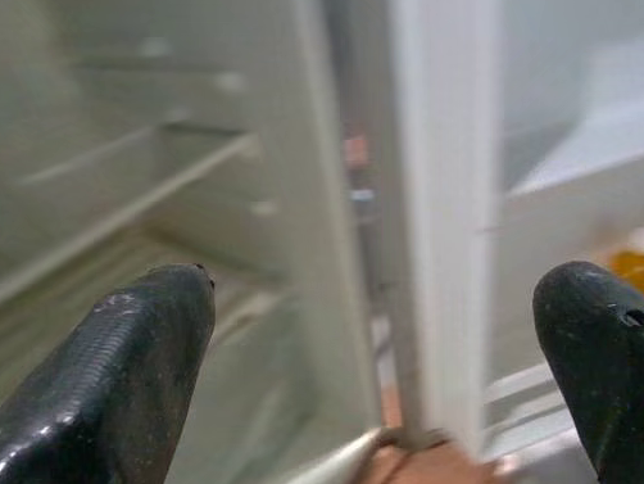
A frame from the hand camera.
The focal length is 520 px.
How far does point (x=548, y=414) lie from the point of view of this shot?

58.8 cm.

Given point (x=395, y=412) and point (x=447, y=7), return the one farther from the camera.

Point (x=395, y=412).

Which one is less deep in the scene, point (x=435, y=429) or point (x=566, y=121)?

Point (x=566, y=121).

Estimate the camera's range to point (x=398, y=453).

70.6 cm.

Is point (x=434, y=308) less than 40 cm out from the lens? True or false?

False.

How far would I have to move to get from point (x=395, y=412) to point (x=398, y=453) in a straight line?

8.8 cm.

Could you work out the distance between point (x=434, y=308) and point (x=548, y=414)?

22.7 cm.

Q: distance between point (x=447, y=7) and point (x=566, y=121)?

19.6 cm.

